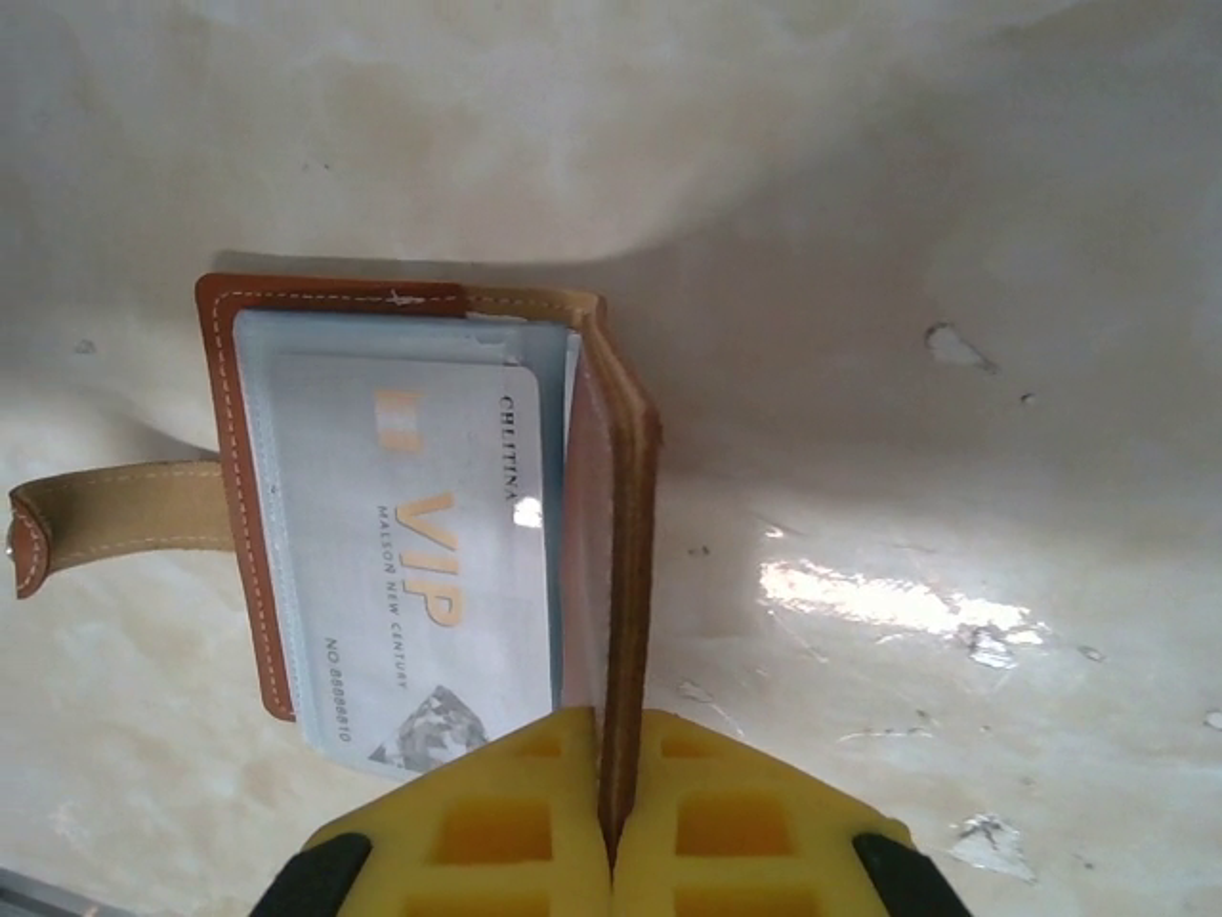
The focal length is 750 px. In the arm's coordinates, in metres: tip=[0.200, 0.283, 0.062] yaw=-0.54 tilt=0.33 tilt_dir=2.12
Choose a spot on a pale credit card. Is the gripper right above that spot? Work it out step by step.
Pale credit card: at (401, 467)
Where the gripper would land: (697, 572)
Offset right in the image ~ -0.054 m
Offset up in the image ~ 0.020 m
Image right, in the arm's axes = (cos(yaw), sin(yaw)) = (cos(-0.54), sin(-0.54)) = (0.858, -0.514)
Image up, in the arm's axes = (-sin(yaw), cos(yaw)) = (0.514, 0.858)
Move = offset right * image right + offset up * image up = -0.054 * (0.858, -0.514) + 0.020 * (0.514, 0.858) = (-0.036, 0.045) m
New position = tip + move = (0.200, 0.283) + (-0.036, 0.045) = (0.164, 0.328) m
Distance to move = sqrt((-0.036)**2 + 0.045**2) = 0.058 m
Lined up (within 0.02 m)? 0.058 >= 0.02, so no
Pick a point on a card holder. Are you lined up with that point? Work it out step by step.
Card holder: at (83, 516)
Where the gripper would land: (697, 572)
Offset right in the image ~ -0.134 m
Offset up in the image ~ 0.002 m
Image right, in the arm's axes = (cos(yaw), sin(yaw)) = (cos(-0.54), sin(-0.54)) = (0.858, -0.514)
Image up, in the arm's axes = (-sin(yaw), cos(yaw)) = (0.514, 0.858)
Move = offset right * image right + offset up * image up = -0.134 * (0.858, -0.514) + 0.002 * (0.514, 0.858) = (-0.114, 0.071) m
New position = tip + move = (0.200, 0.283) + (-0.114, 0.071) = (0.086, 0.354) m
Distance to move = sqrt((-0.114)**2 + 0.071**2) = 0.134 m
Lined up (within 0.02 m)? 0.134 >= 0.02, so no
